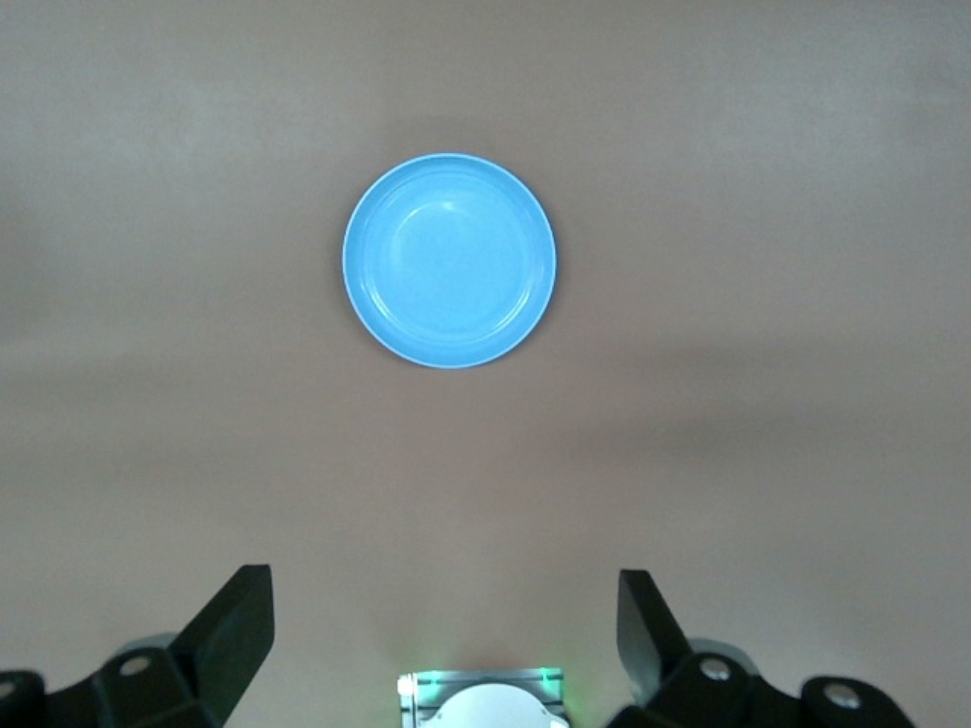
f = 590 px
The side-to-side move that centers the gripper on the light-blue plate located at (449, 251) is 0.9 inches left.
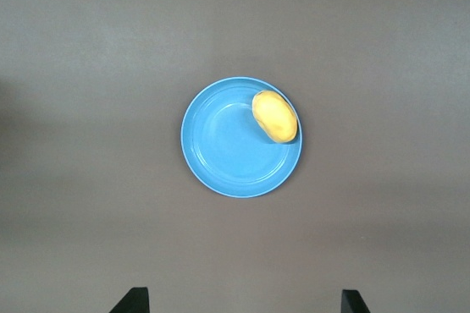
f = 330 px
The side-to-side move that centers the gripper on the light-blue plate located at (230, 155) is 2.1 inches left.
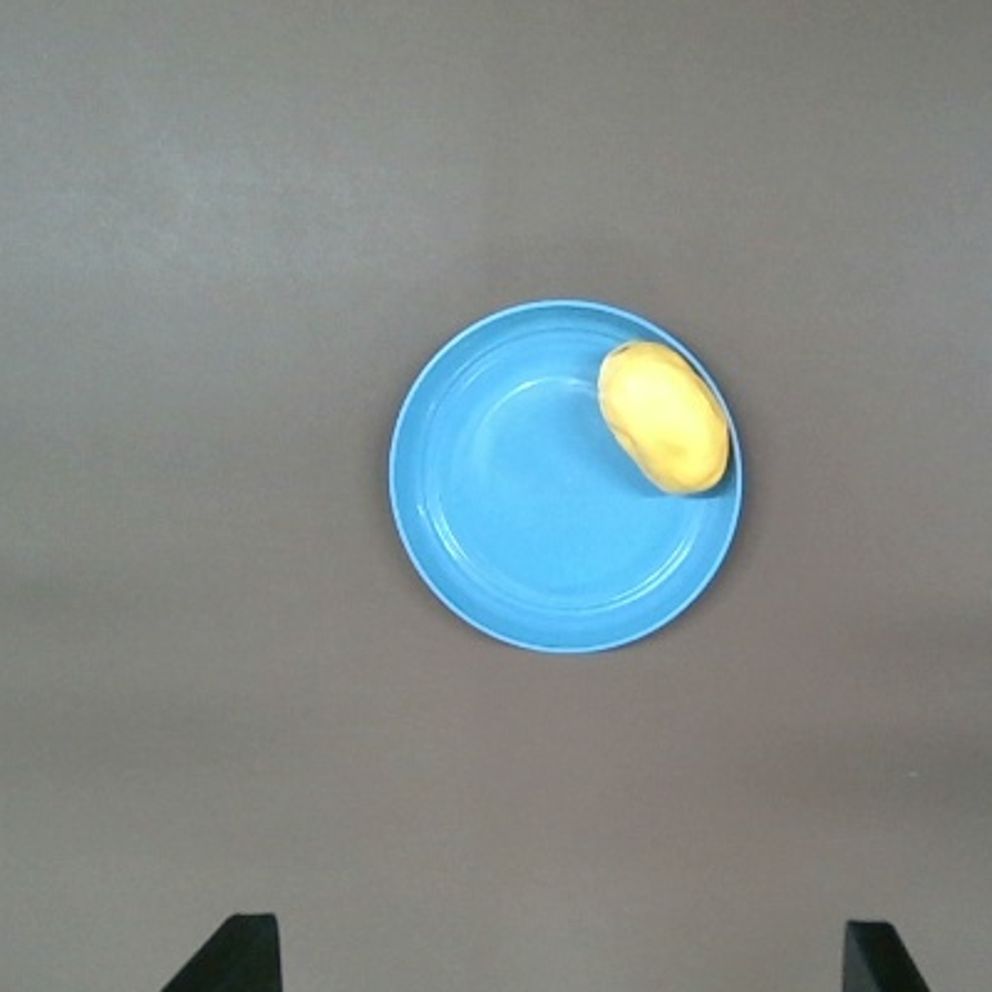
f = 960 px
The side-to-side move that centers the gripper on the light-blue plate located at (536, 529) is 1.7 inches left.
